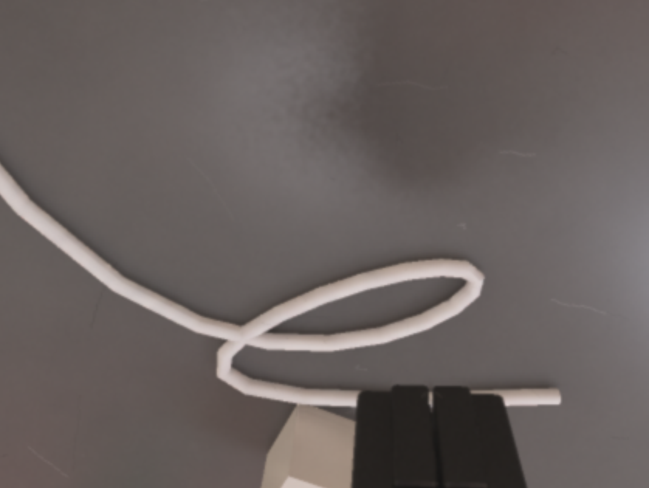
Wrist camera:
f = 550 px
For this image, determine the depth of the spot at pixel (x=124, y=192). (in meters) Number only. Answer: 0.187
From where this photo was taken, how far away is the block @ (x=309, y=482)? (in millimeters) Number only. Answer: 202
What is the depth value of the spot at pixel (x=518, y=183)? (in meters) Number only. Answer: 0.176
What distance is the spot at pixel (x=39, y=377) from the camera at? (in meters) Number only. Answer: 0.232
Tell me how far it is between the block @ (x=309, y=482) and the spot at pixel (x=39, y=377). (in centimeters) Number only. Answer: 11.5
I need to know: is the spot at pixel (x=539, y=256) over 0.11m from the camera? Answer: yes
